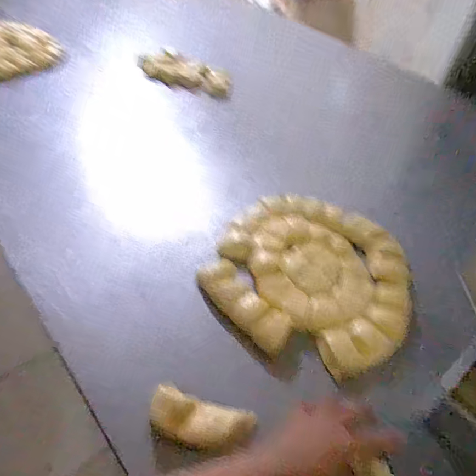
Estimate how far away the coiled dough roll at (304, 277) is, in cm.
56.5
